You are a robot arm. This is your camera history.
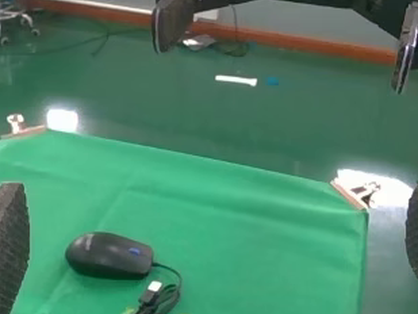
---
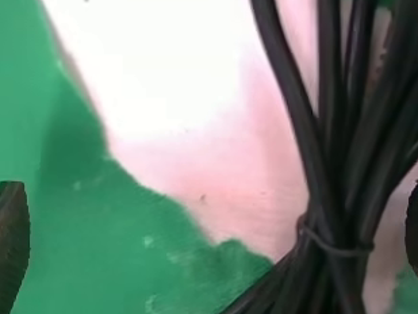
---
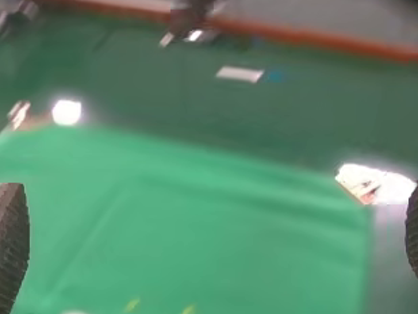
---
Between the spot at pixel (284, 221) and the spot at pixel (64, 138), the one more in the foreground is the spot at pixel (284, 221).
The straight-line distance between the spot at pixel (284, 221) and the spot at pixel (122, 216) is 8.7 inches.
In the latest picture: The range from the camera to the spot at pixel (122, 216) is 31.1 inches.
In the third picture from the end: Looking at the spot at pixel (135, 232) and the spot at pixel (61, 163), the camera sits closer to the spot at pixel (135, 232).
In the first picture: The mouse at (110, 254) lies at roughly 27.4 inches from the camera.
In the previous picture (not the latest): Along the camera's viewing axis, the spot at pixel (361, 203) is 6.0 inches out.
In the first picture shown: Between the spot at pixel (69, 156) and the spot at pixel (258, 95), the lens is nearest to the spot at pixel (69, 156).
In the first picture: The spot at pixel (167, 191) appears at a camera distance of 33.7 inches.
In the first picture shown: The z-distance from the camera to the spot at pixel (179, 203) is 32.8 inches.
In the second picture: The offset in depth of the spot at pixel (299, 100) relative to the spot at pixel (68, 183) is -1.5 inches.
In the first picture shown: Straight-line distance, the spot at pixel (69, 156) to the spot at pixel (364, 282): 18.7 inches.
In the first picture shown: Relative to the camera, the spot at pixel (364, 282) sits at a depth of 28.8 inches.
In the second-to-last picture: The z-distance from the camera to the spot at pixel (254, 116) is 6.9 inches.
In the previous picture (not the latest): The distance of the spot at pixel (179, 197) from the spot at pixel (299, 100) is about 2.1 inches.
